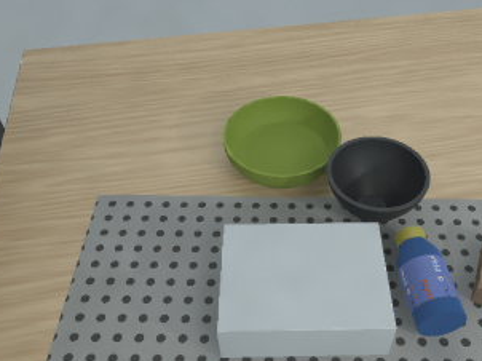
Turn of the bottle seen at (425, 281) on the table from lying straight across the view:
85°
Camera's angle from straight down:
43°
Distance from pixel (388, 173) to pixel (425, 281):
0.16 m
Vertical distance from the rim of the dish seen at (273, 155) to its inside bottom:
0.03 m
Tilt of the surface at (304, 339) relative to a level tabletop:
90°
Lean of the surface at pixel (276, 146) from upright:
90°
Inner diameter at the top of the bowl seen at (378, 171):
0.10 m
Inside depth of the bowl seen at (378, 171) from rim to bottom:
0.06 m
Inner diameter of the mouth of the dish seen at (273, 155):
0.13 m
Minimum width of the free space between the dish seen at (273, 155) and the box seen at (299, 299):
0.08 m
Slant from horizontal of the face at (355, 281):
0°
